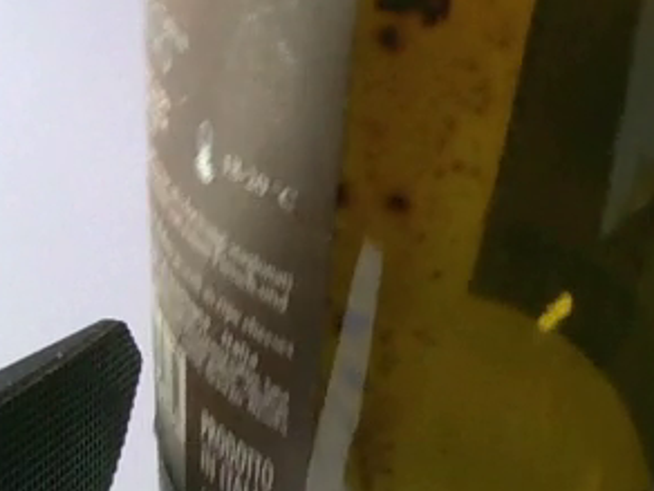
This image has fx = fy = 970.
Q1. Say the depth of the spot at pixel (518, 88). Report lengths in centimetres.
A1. The camera is 6.7cm from the spot at pixel (518, 88).

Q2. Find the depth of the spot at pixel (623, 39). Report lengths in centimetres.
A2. It's roughly 6.4cm from the lens.

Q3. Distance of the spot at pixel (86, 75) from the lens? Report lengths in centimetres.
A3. It's 67.9cm away.

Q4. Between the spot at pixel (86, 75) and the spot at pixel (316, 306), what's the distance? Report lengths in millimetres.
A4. Around 628mm, point to point.

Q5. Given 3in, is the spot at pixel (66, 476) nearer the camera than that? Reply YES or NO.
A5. NO

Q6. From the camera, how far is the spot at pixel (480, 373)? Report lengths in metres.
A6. About 0.082m from the camera.

